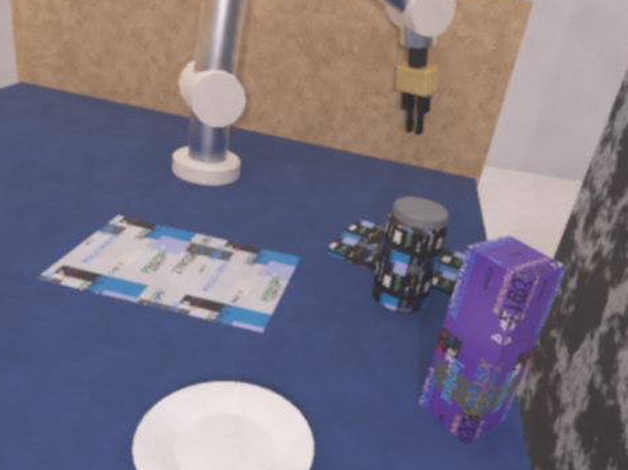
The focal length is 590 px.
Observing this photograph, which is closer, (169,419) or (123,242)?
(169,419)

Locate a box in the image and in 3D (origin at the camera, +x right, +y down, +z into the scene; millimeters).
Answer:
(489, 334), at (170, 96, 558)

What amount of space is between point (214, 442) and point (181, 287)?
0.923 feet

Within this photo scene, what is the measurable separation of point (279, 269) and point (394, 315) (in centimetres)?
18.7

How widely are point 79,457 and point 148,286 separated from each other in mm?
290

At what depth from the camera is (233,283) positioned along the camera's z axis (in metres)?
0.82

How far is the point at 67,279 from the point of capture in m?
0.78

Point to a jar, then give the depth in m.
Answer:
[409, 254], 0.772 m

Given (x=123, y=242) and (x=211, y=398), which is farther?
(x=123, y=242)

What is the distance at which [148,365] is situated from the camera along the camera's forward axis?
65.1cm

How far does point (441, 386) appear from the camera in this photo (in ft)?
2.04

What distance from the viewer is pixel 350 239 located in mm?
981

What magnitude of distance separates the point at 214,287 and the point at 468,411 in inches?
14.96

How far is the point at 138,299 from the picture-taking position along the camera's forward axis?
0.76 meters

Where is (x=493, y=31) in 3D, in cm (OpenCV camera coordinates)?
(38.5, -43.6, 126.7)

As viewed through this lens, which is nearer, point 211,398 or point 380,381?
point 211,398

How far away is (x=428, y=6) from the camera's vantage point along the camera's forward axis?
1114 mm

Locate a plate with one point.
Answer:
(223, 449)

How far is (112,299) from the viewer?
75.0cm

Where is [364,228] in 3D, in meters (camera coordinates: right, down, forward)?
(0.087, -0.010, 1.027)
